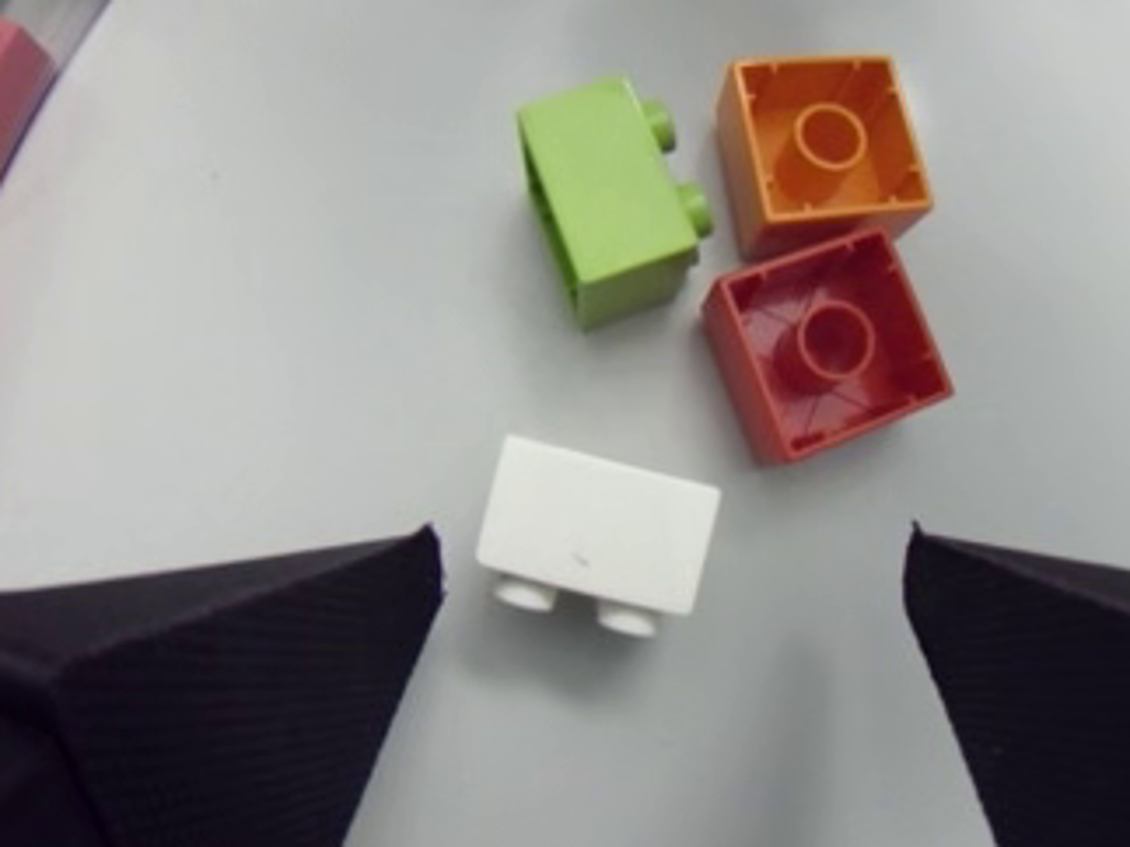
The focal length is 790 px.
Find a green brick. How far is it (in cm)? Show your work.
Location: (620, 215)
Opposite edges: (543, 222), (668, 177)
Apparent span = √((668 - 543)² + (222 - 177)²) = 133 px
Actual span ≈ 2.0 cm
Depth = focal length × actual span / apparent span = 790 × 2.0 / 133 = 11.9 cm
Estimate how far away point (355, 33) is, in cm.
15.3
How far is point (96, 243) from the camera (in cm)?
13.8
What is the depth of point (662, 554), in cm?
10.9
